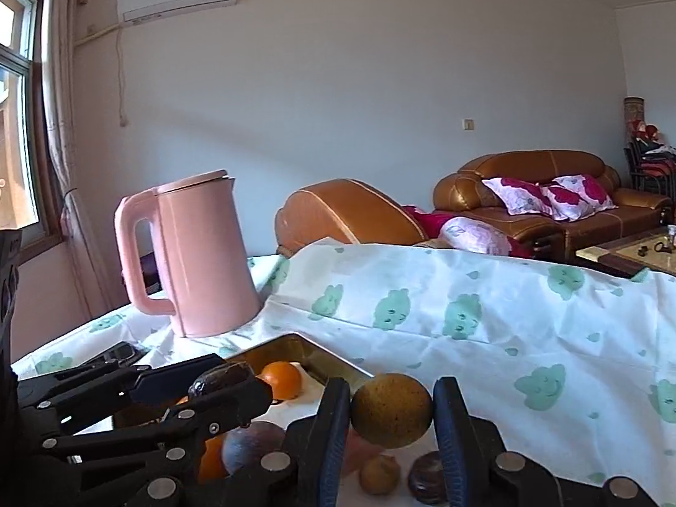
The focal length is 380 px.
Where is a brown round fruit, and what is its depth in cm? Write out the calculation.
Pixel: (392, 407)
Edge pixels: (391, 373), (391, 448)
Apparent size = 448 - 373 = 75 px
True size: about 2.4 cm
Distance = focal length * true size / apparent size = 380 * 2.4 / 75 = 12.2 cm
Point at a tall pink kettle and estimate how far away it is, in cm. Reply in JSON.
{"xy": [198, 247], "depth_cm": 45.7}
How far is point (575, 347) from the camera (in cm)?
35.4
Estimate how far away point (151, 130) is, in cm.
192.8
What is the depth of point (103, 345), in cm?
44.2
